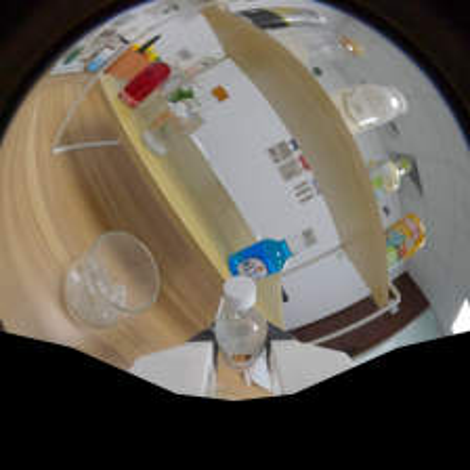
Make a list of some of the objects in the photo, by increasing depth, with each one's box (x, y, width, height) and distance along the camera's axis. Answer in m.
1. wooden shelf: [201, 6, 187, 302], 0.158 m
2. clear drinking glass: [63, 231, 96, 96], 0.162 m
3. blue bottle: [229, 229, 88, 52], 0.187 m
4. wooden shelf: [99, 73, 184, 254], 0.198 m

